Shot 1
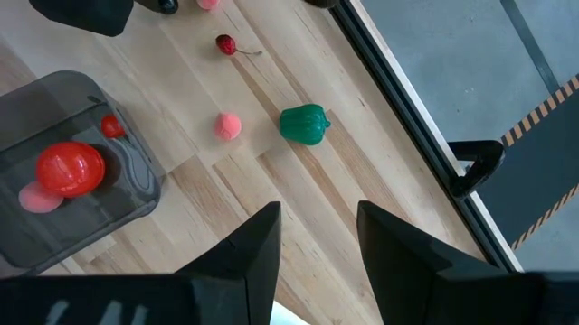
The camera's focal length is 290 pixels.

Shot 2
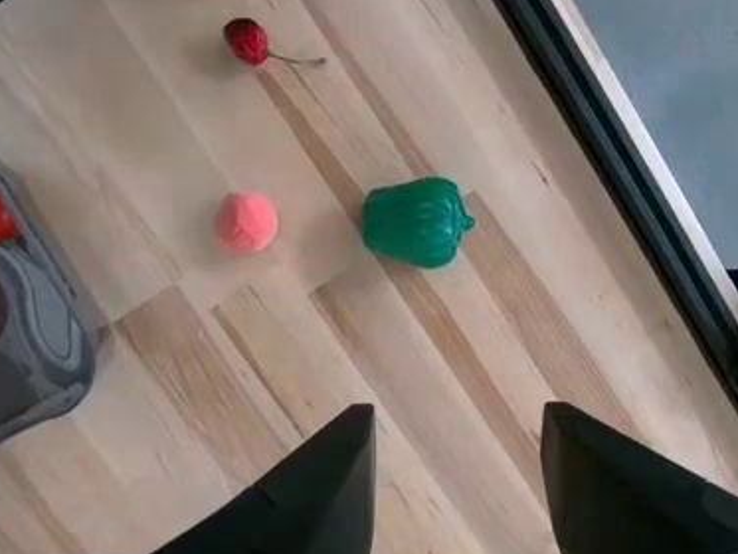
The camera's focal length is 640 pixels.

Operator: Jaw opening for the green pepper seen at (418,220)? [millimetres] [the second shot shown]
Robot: 59
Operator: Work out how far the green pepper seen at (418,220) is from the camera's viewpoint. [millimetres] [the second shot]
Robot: 326
